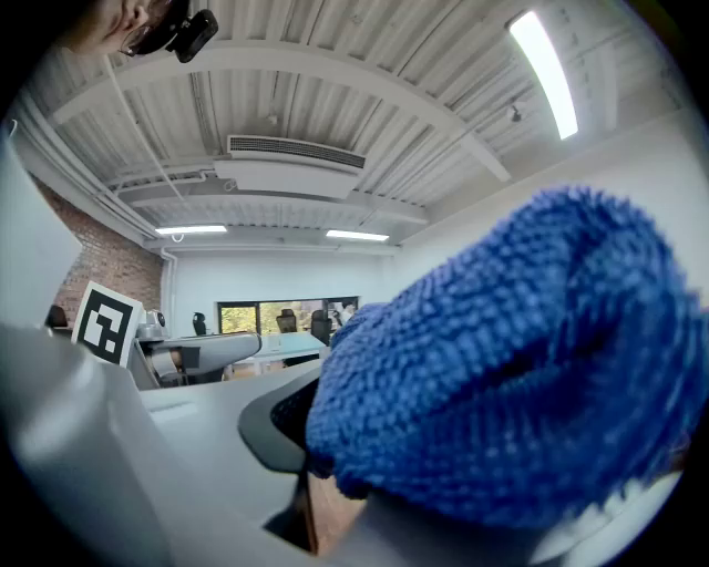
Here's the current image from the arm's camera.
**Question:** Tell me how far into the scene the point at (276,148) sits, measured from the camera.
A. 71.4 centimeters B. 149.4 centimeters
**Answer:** B

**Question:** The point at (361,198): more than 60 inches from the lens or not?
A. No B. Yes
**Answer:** B

